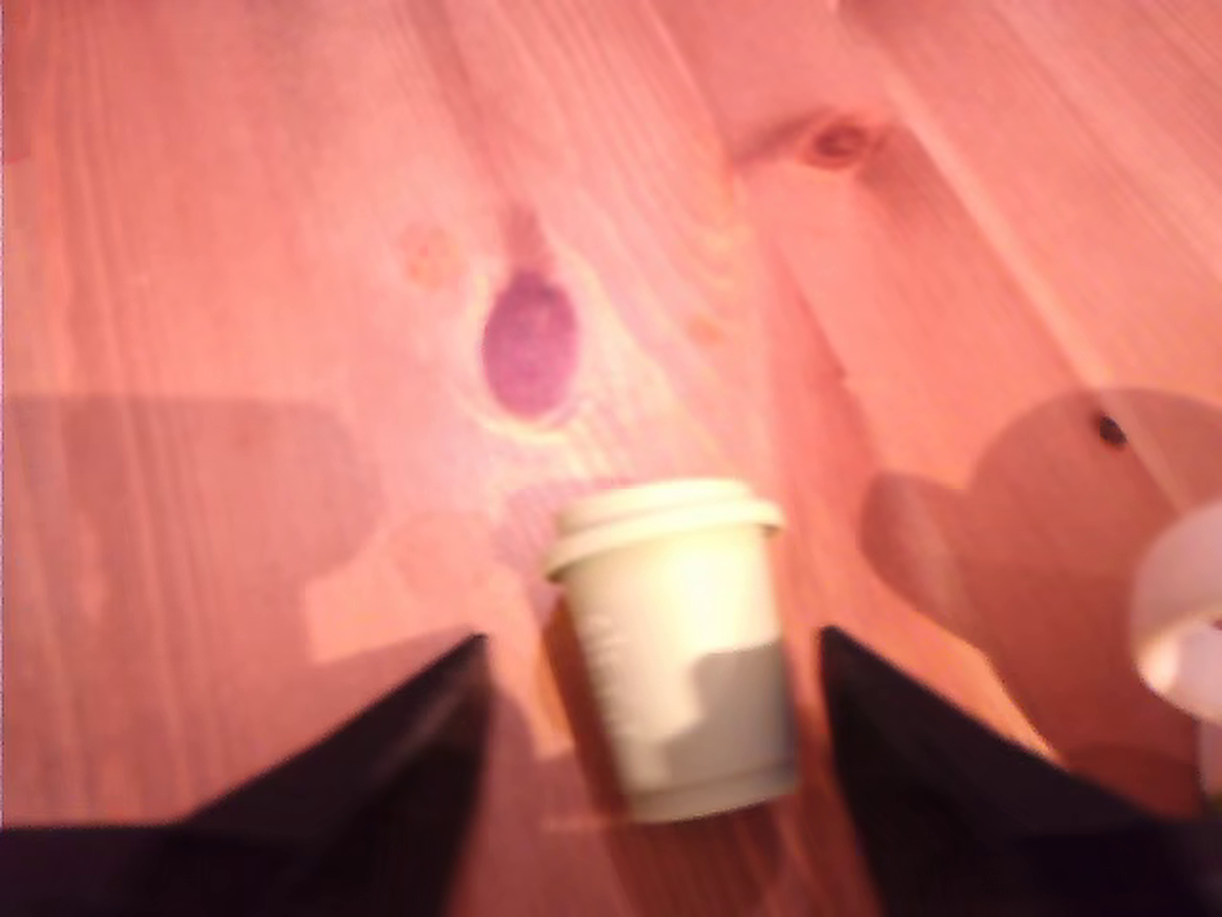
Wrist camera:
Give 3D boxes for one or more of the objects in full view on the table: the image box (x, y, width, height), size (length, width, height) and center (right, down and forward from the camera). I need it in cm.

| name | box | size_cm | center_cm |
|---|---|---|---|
| white cup with lid | [546, 480, 250, 341] | [4.1, 3.1, 3.6] | [0.8, 2.9, 12.2] |

